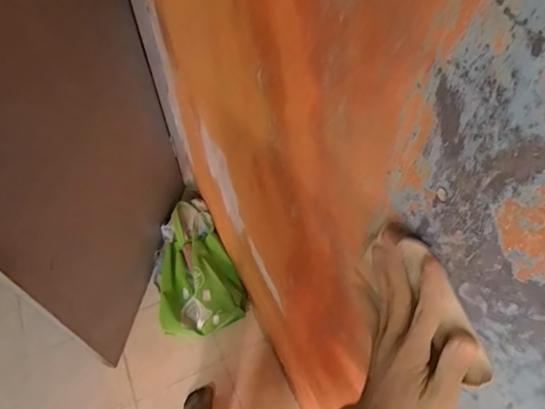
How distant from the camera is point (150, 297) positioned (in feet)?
5.08

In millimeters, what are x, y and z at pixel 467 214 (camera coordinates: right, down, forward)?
(118, 6, 240)

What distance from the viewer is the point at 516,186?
0.655 feet

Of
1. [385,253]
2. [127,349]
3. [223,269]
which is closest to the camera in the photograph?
[385,253]

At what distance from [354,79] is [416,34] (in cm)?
8.4

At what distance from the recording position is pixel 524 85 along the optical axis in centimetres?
17.6

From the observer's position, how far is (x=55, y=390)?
4.555ft

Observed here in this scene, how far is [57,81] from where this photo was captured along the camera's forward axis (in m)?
1.16

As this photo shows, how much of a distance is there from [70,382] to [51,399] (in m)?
0.07

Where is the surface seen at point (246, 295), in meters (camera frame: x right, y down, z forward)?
(-0.097, 0.341, 1.525)

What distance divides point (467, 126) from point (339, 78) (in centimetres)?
13.8

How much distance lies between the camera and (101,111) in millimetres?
1396

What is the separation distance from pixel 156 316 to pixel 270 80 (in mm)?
1238

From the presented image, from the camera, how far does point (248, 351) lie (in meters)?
1.49

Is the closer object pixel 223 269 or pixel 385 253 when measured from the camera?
pixel 385 253

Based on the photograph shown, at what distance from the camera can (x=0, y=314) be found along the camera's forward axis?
144.3 cm

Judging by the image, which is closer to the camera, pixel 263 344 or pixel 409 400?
pixel 409 400

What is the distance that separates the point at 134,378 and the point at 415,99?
1.43 meters

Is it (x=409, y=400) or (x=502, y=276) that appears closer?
(x=502, y=276)

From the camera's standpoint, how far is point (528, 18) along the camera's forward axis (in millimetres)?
164

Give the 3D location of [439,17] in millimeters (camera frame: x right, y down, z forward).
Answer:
(87, -97, 209)

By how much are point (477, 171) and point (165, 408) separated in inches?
55.32

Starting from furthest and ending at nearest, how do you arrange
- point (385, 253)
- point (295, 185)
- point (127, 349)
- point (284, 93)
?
point (127, 349) > point (295, 185) > point (284, 93) > point (385, 253)
